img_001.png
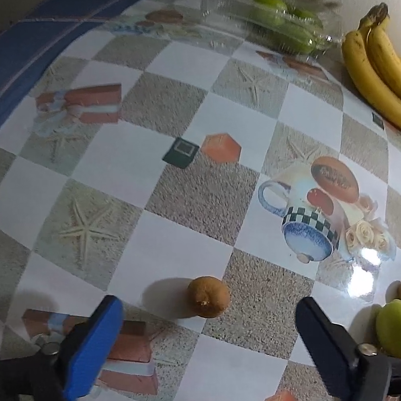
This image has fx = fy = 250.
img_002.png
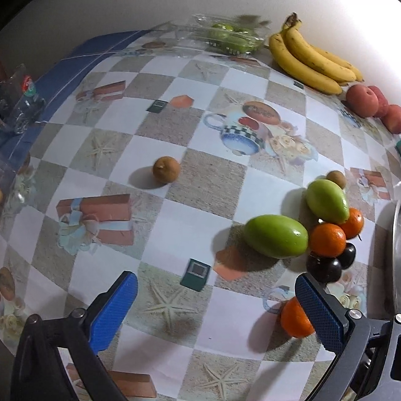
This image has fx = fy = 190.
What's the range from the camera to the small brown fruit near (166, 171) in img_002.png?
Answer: 16.1 cm
